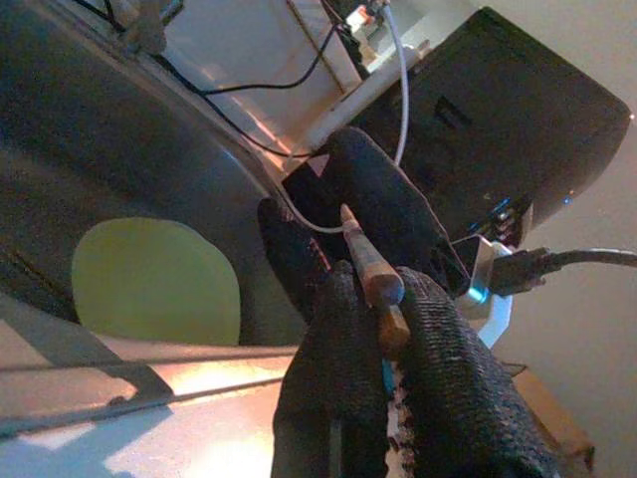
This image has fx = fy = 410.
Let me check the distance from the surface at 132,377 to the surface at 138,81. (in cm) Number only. 38.3
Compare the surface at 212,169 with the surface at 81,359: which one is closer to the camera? surface at 81,359
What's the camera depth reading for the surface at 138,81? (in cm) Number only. 44.4
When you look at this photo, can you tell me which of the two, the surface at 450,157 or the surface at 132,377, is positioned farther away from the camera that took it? surface at 450,157
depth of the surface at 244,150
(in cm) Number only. 59.5
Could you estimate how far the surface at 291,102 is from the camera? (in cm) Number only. 64.1
